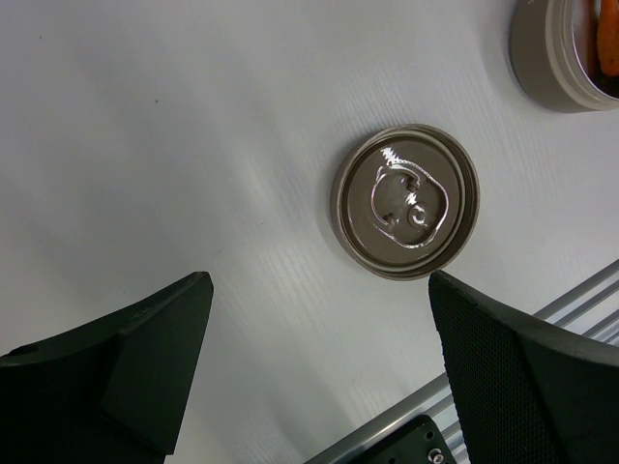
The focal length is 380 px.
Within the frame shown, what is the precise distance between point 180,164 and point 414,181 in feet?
0.556

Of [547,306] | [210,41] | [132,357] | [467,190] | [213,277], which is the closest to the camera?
[132,357]

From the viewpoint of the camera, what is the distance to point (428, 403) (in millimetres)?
336

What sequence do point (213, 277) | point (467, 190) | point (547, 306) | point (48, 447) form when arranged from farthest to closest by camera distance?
point (547, 306) → point (467, 190) → point (213, 277) → point (48, 447)

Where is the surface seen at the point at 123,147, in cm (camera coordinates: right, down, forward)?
(-12.2, -5.4, 24.0)

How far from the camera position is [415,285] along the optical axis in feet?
1.018

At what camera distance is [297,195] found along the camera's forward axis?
273mm

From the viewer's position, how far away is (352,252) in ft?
0.926

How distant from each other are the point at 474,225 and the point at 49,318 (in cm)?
31.2

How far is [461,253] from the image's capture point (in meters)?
0.316

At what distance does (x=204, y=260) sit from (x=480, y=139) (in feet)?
0.762

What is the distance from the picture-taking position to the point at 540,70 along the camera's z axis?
270mm

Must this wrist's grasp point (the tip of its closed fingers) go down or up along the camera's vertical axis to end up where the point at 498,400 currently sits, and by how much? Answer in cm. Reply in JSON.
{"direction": "down", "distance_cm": 2.2}

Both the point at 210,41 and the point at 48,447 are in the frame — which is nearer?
the point at 48,447

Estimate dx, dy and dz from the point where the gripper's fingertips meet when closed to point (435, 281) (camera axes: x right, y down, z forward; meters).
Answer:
(0.045, -0.001, -0.008)

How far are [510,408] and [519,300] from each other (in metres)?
0.292

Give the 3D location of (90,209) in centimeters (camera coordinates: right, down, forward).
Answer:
(-14.4, -1.5, 24.1)

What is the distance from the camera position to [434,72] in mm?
281

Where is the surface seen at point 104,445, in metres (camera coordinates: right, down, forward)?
(-0.045, 0.045, 0.080)

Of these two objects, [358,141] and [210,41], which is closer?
[210,41]

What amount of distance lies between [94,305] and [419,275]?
0.236 meters

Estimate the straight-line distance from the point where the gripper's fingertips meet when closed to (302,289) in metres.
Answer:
0.140

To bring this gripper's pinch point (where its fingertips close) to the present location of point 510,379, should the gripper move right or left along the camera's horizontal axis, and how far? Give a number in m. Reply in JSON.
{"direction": "right", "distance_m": 0.044}

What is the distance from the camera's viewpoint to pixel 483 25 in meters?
0.283

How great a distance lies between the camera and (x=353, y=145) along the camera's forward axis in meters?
0.276

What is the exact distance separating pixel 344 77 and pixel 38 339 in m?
0.273

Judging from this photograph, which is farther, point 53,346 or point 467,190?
point 467,190
